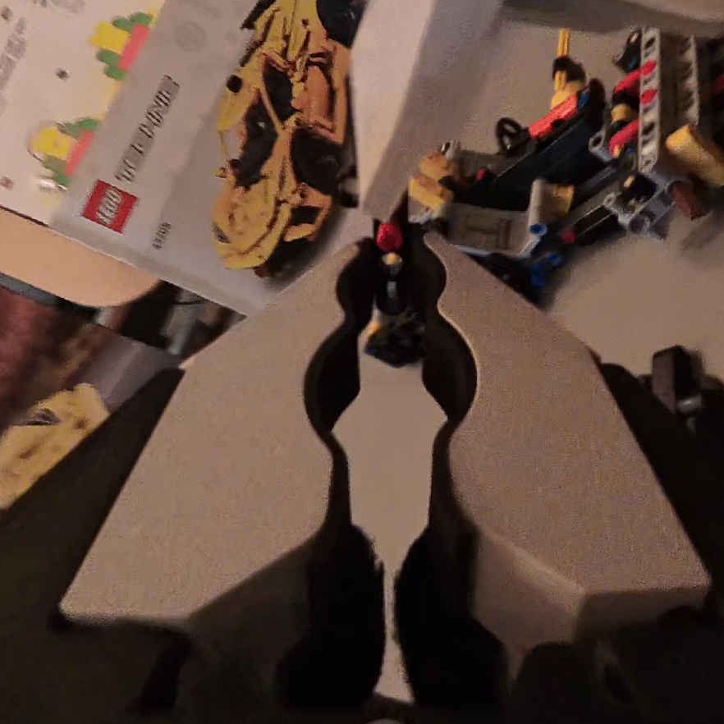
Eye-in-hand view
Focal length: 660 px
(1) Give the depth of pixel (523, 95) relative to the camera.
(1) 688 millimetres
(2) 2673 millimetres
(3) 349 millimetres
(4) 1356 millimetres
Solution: 3
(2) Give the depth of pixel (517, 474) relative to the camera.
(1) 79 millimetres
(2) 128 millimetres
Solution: 1
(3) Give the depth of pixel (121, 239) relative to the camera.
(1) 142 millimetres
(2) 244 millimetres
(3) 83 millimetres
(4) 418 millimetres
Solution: 4
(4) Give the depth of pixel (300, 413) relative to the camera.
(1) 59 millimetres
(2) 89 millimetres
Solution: 2
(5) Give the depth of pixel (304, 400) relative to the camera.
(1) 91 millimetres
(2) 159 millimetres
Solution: 1
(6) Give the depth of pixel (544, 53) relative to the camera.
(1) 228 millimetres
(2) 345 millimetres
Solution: 2
